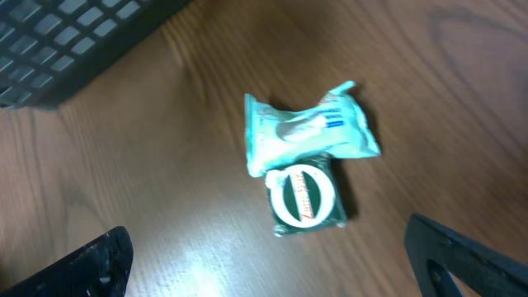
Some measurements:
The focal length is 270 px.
Is the fingertip distance to the teal packet at x=289, y=135 shorter than 4 inches? Write 1 for yes and 0 for no. -> 0
